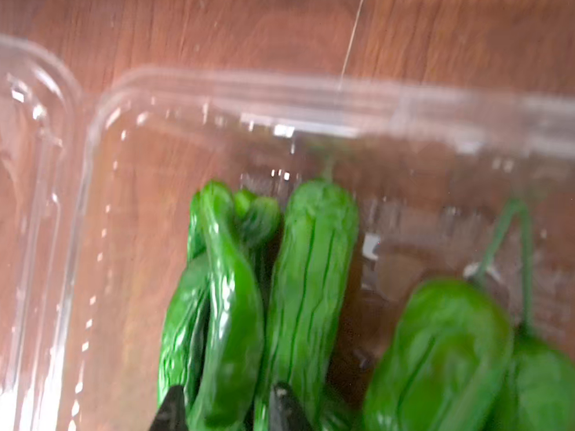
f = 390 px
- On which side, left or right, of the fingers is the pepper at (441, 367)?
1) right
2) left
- 1)
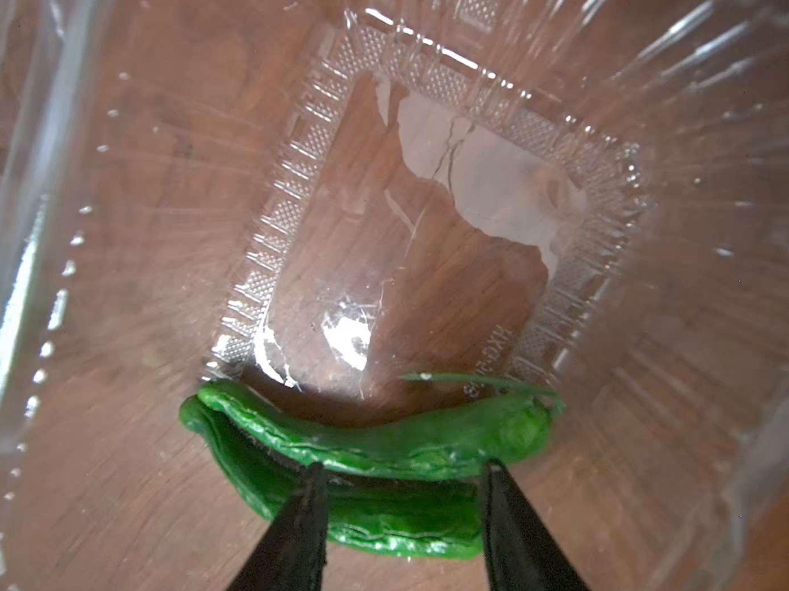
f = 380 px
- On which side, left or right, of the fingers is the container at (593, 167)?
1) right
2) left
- 1)
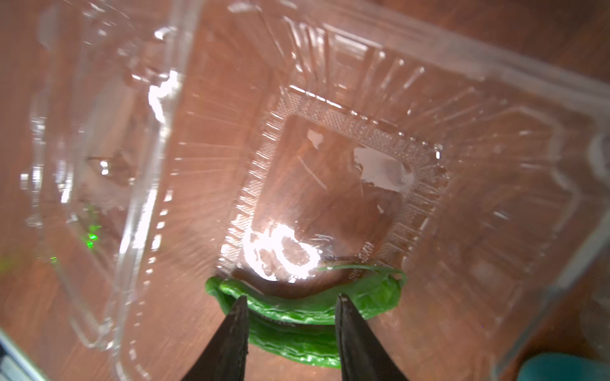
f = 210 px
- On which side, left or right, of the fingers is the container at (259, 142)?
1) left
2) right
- 1)
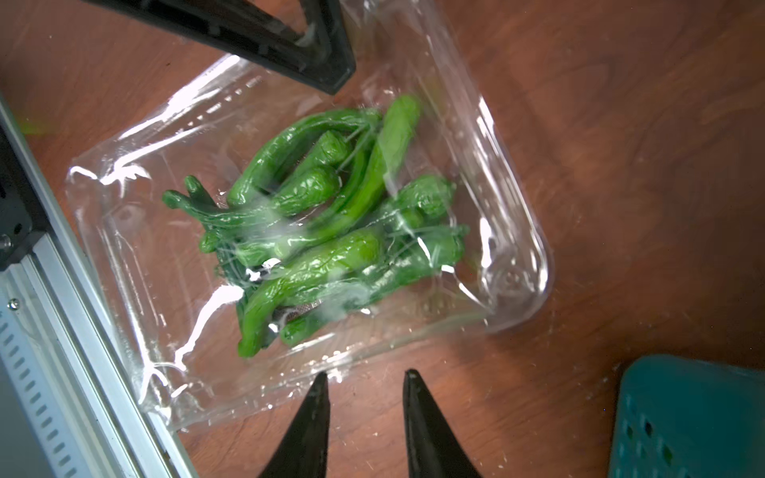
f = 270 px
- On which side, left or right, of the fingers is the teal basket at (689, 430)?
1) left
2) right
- 2)
